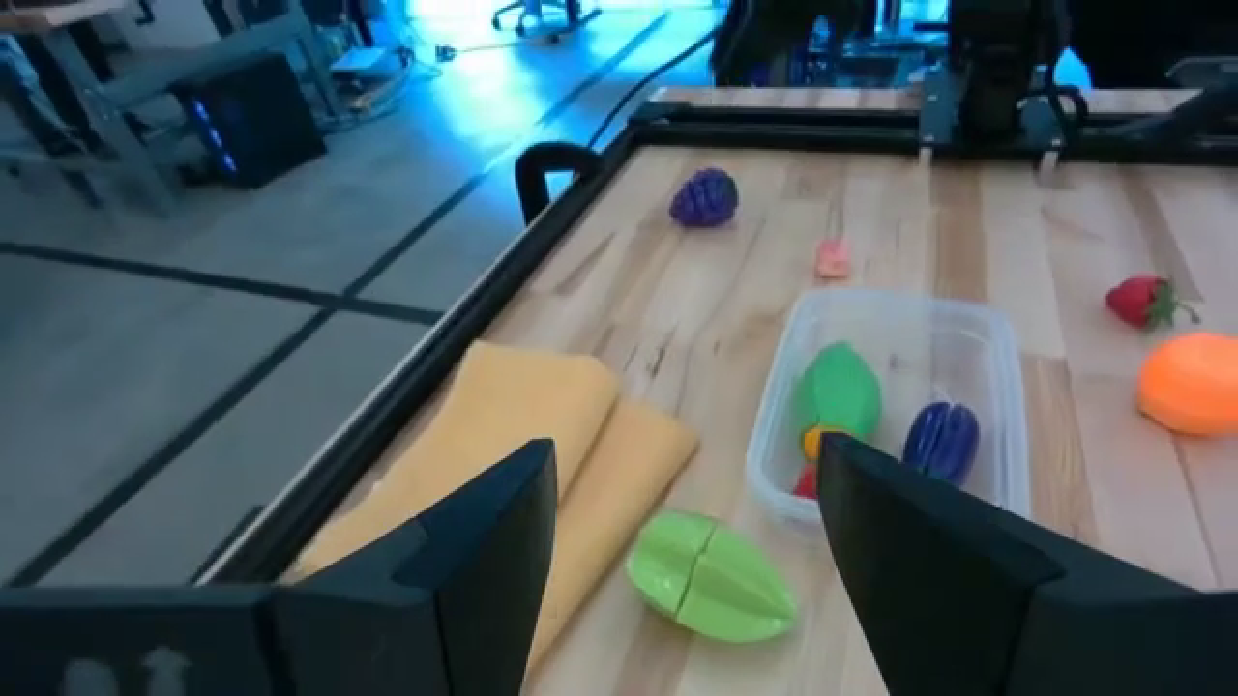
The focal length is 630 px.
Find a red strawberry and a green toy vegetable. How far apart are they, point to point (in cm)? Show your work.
Red strawberry: pixel (1142, 300), depth ≈ 39.9 cm
Green toy vegetable: pixel (707, 579), depth ≈ 27.9 cm
Offset across the image ≈ 32.5 cm
Depth offset = 39.9 − 27.9 = 12.0 cm
Straight-line distance = √(offset across the image² + depth offset²) = √(32.5² + 12.0²) = 34.6 cm
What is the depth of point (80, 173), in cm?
319.2
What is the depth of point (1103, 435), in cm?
34.9
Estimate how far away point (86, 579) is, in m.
1.369
